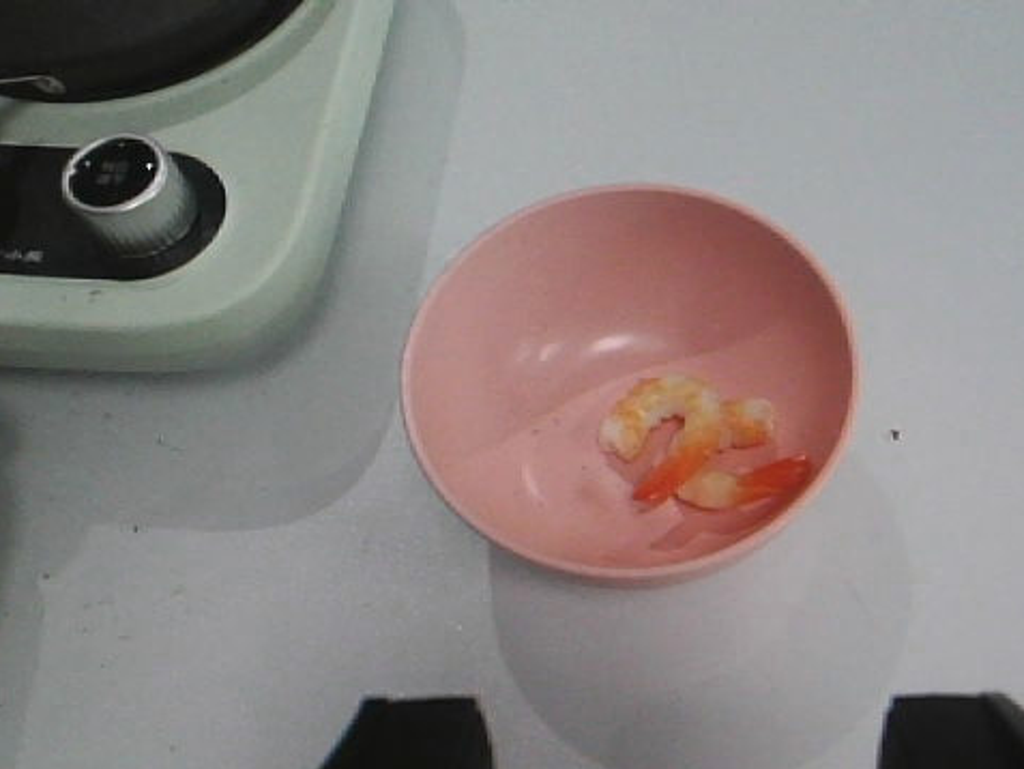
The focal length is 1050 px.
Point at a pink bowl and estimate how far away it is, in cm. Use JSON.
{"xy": [604, 288], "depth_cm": 35.8}
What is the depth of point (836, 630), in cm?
33.7
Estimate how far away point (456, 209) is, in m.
0.41
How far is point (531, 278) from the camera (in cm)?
34.5
